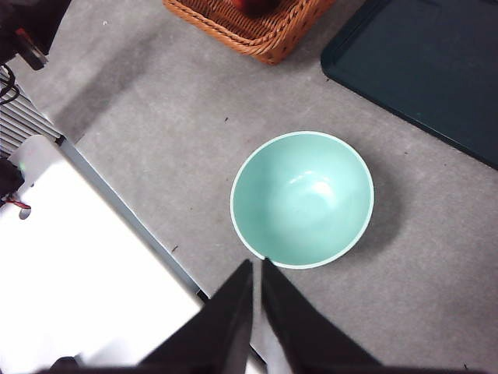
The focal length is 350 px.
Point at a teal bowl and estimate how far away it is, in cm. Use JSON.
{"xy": [301, 196], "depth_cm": 35.0}
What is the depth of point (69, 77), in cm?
52.8
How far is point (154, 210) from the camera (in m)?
0.397
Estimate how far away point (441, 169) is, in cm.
31.7
